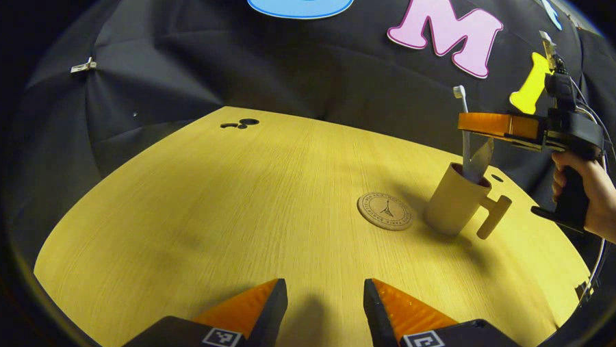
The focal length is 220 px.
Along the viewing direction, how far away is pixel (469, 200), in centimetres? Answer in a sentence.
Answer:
In camera coordinates, pixel (469, 200) has a depth of 24.2 centimetres.
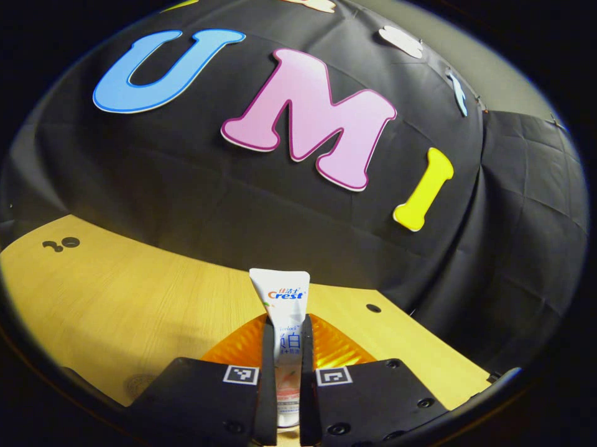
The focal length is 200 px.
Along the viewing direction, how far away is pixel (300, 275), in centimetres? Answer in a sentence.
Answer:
In camera coordinates, pixel (300, 275) has a depth of 11.7 centimetres.
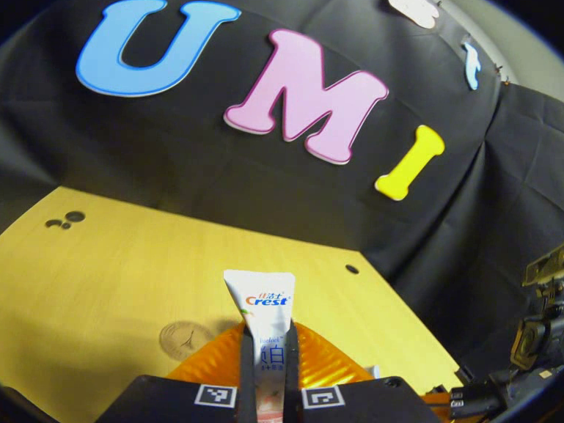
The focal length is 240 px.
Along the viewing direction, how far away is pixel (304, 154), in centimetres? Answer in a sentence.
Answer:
In camera coordinates, pixel (304, 154) has a depth of 59.0 centimetres.
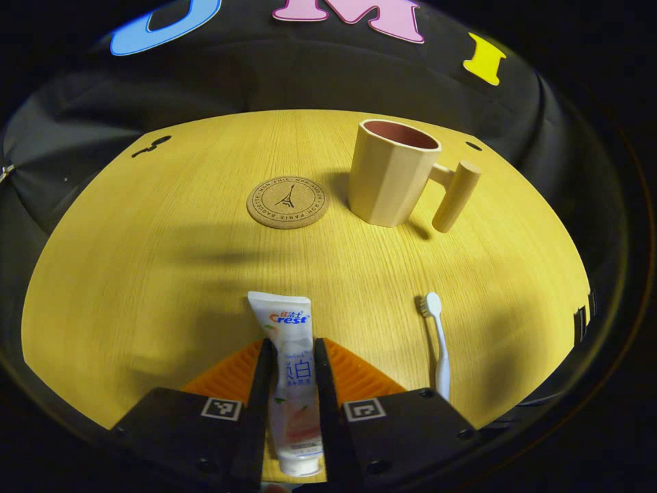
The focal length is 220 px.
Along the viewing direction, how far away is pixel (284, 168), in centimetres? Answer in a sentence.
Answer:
In camera coordinates, pixel (284, 168) has a depth of 28.1 centimetres.
